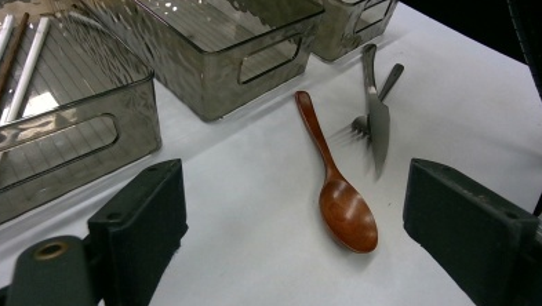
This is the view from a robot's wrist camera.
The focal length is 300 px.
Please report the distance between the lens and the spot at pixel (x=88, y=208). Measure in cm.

About 21.4 cm.

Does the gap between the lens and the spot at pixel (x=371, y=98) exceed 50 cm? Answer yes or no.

No.

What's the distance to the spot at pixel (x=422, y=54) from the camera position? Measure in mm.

I'd estimate 433 mm.

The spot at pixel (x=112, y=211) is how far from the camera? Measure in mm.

Its depth is about 68 mm.

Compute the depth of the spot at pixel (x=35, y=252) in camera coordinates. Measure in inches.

About 2.4 in from the camera.

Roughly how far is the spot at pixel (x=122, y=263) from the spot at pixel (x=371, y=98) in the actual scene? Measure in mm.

Around 320 mm, point to point.

